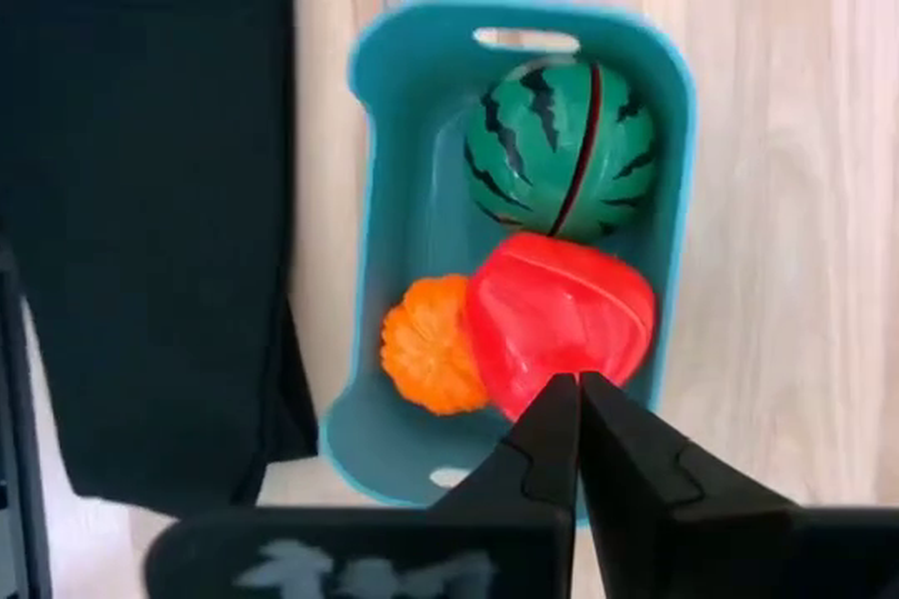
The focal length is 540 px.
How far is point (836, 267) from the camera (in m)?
0.206
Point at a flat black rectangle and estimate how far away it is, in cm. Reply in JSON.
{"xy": [145, 235], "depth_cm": 22.1}
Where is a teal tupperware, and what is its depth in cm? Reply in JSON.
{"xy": [407, 217], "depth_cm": 20.7}
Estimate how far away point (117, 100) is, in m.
0.214
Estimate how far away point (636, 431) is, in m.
0.076
